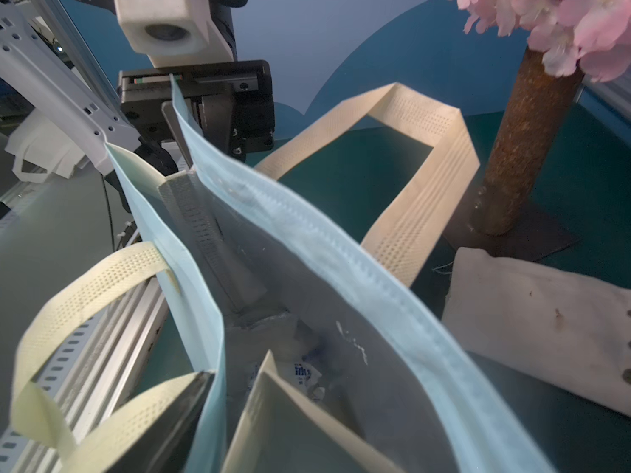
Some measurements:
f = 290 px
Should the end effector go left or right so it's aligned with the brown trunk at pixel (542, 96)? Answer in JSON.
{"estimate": "right"}
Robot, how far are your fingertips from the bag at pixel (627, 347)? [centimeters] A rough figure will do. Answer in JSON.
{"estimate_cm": 37}
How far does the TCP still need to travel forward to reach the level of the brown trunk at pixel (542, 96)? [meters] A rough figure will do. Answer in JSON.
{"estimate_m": 0.22}
